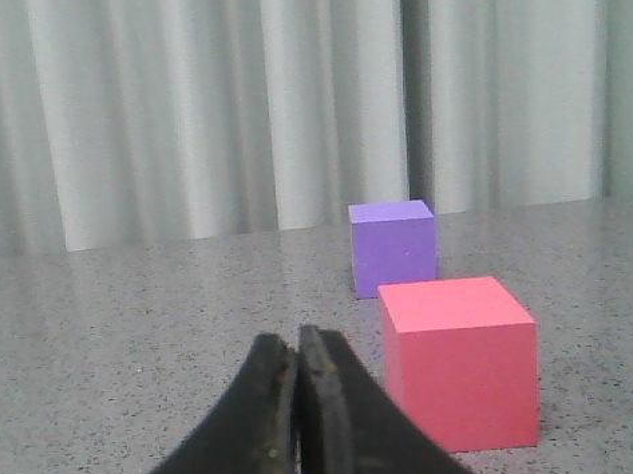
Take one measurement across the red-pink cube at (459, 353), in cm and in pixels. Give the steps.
Real size ~ 8.1 cm
Opposite edges: (454, 280), (467, 450)
Size in pixels = sqrt((467 - 454)**2 + (450 - 280)**2) = 170 px
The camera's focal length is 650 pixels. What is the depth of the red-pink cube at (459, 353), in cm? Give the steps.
Distance from the camera = focal length * real size / size in pixels = 650 * 8.1 / 170 = 31.0 cm
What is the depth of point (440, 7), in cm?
67.8
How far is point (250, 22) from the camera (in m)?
0.69
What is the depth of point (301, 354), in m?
0.11
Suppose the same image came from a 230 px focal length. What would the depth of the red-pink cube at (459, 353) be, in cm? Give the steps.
Distance from the camera = focal length * real size / size in pixels = 230 * 8.1 / 170 = 11.0 cm
